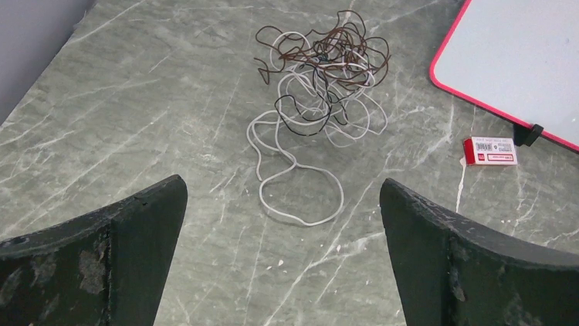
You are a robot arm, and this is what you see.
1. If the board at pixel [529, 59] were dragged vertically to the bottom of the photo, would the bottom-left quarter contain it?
no
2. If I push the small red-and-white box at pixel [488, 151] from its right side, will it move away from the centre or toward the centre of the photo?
toward the centre
